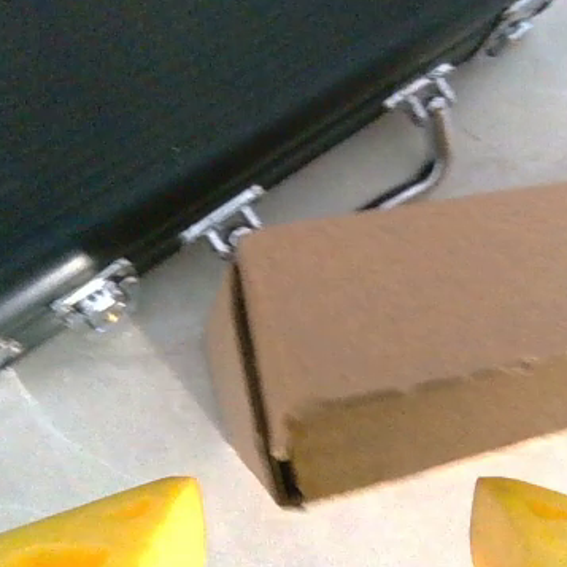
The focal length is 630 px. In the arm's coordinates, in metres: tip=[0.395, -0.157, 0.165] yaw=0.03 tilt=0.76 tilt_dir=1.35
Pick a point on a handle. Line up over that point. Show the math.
Handle: pixel (440, 143)
Where the gripper would land: (331, 510)
Offset right in the picture ≈ 0.073 m
Offset up in the picture ≈ 0.131 m
Picture right, in the arm's axes = (cos(yaw), sin(yaw)) = (cos(0.03), sin(0.03)) = (1.000, 0.030)
Picture up, in the arm's axes = (-sin(yaw), cos(yaw)) = (-0.030, 1.000)
Move = offset right · picture right + offset up · picture up = 0.073 · (1.000, 0.030) + 0.131 · (-0.030, 1.000) = (0.069, 0.133) m
New position = tip + move = (0.395, -0.157) + (0.069, 0.133) = (0.464, -0.024) m
Length of the move = √(0.069² + 0.133²) = 0.150 m
Already lined up (within 0.02 m)? 0.150 ≥ 0.02, so no
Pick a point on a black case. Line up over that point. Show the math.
Black case: pixel (154, 84)
Where the gripper would land: (331, 510)
Offset right in the picture ≈ -0.038 m
Offset up in the picture ≈ 0.115 m
Picture right, in the arm's axes = (cos(yaw), sin(yaw)) = (cos(0.03), sin(0.03)) = (1.000, 0.030)
Picture up, in the arm's axes = (-sin(yaw), cos(yaw)) = (-0.030, 1.000)
Move = offset right · picture right + offset up · picture up = -0.038 · (1.000, 0.030) + 0.115 · (-0.030, 1.000) = (-0.041, 0.114) m
New position = tip + move = (0.395, -0.157) + (-0.041, 0.114) = (0.354, -0.043) m
Length of the move = √((-0.041)² + 0.114²) = 0.121 m
Already lined up (within 0.02 m)? 0.121 ≥ 0.02, so no
